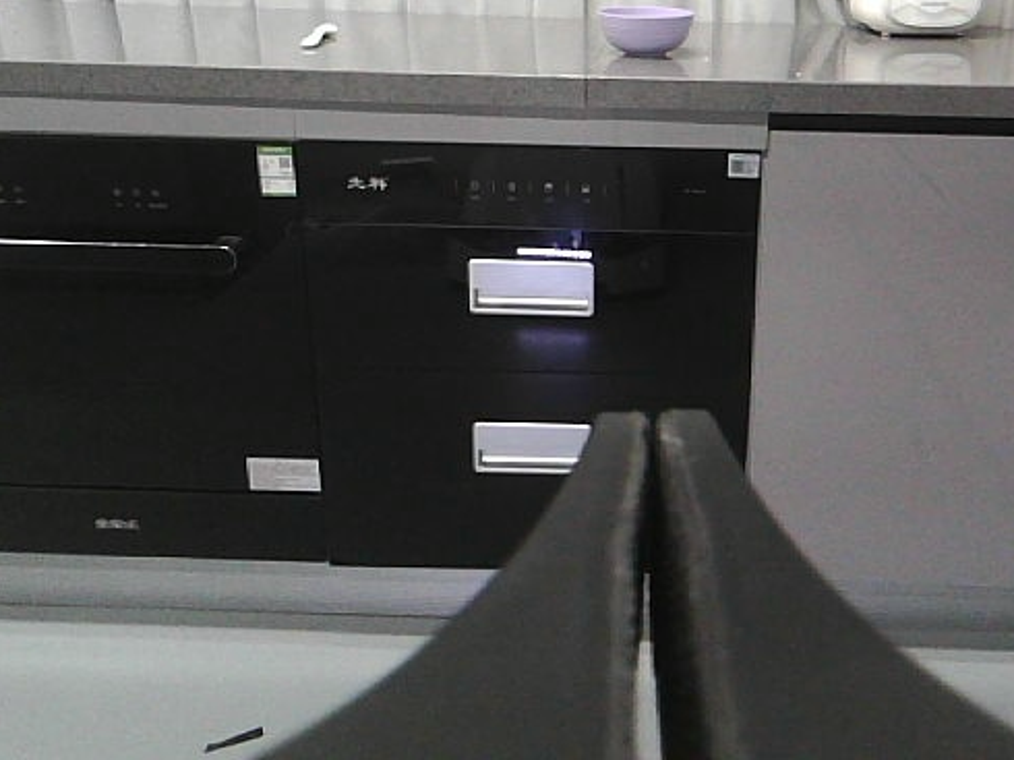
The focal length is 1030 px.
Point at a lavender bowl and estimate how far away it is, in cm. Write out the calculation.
Pixel: (648, 30)
Edges: (603, 32), (688, 32)
Apparent span = 688 − 603 = 85 px
Physical span ≈ 11.5 cm
Distance = focal length × physical span ÷ apparent span = 1030 × 11.5 ÷ 85 = 139.4 cm
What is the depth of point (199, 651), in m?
1.49
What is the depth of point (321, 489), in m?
1.47
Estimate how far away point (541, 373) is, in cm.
140.1
